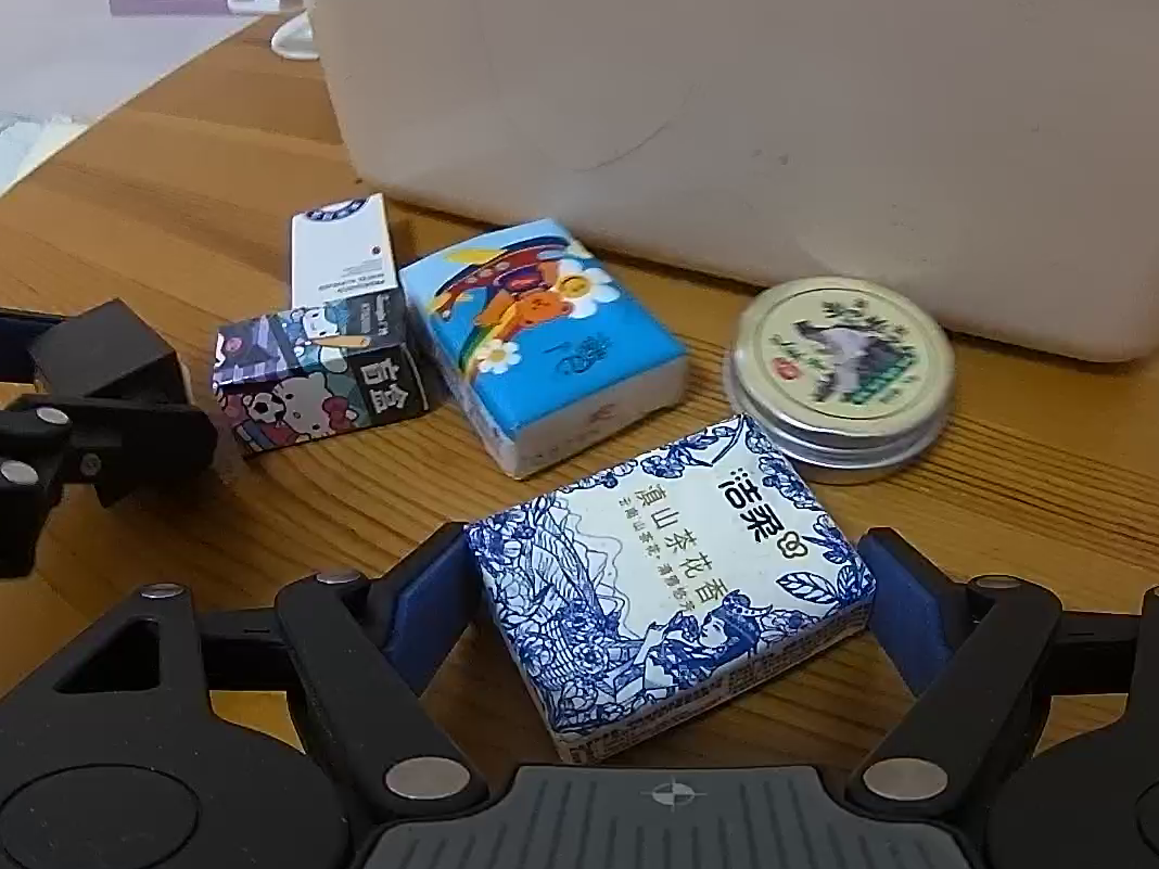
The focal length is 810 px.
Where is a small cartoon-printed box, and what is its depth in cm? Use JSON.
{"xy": [547, 355], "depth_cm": 18.0}
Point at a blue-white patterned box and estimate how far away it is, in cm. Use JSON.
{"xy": [691, 571], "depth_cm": 12.5}
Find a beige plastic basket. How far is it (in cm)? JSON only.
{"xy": [764, 42], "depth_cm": 16.3}
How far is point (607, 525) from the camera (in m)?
0.131
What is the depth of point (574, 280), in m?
0.199
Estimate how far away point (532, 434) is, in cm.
17.2
